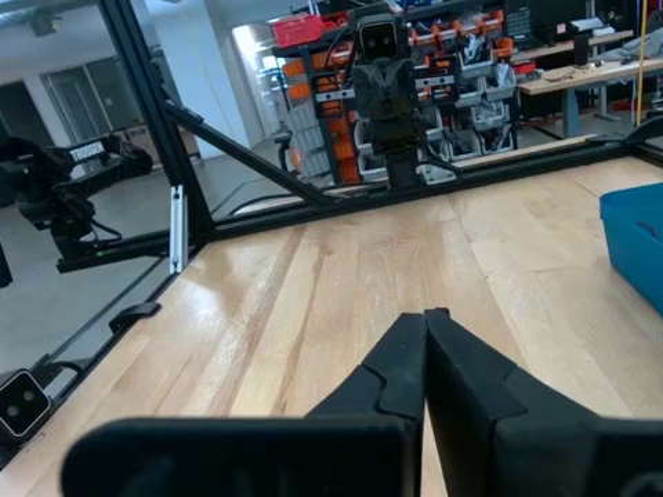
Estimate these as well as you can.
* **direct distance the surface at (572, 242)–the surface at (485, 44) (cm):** 175.9
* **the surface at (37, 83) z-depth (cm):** 453.1
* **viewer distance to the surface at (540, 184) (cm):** 65.3
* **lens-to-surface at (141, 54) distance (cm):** 68.6
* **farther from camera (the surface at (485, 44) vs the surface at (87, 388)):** surface at (485, 44)
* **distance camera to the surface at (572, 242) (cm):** 47.3
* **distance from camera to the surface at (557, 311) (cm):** 37.2
